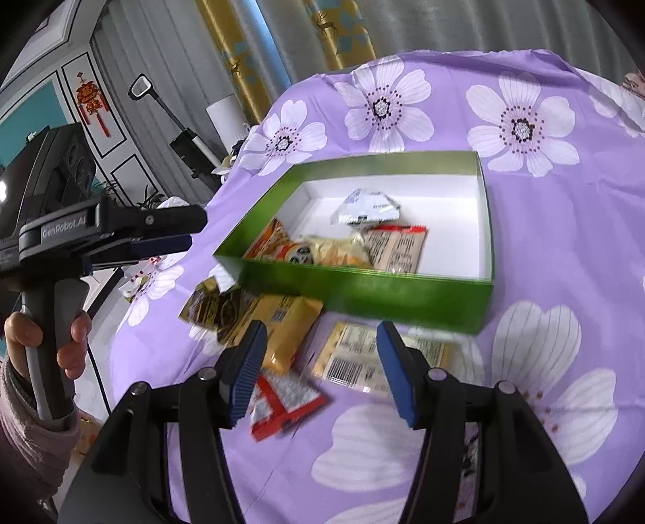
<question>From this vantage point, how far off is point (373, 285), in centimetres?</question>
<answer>17.0 cm</answer>
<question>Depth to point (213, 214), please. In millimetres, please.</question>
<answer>487 mm</answer>
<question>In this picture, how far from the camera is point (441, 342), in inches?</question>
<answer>6.3 in</answer>
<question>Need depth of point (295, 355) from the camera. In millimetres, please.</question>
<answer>201 mm</answer>
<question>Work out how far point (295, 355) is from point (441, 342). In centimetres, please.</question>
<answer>11.9 cm</answer>
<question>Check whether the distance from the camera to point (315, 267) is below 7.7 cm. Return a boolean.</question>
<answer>false</answer>
